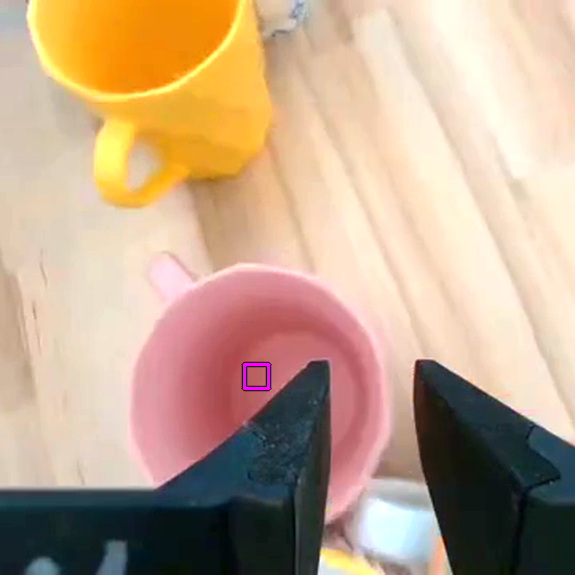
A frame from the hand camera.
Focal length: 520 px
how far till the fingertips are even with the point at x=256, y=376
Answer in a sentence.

I'd say 132mm.

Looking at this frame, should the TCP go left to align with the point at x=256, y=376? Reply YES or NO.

YES

